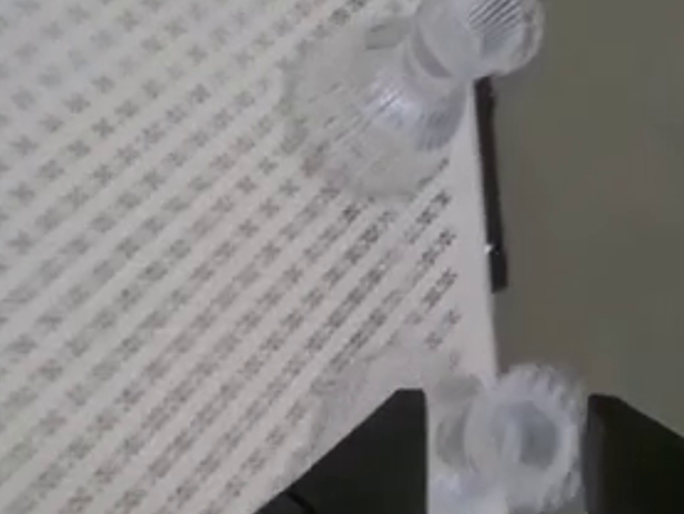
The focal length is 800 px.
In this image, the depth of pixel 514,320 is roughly 1.470 meters.
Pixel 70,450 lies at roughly 0.249 meters from the camera.
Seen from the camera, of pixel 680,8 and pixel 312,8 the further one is pixel 680,8.
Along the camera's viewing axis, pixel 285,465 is 0.271 meters out.
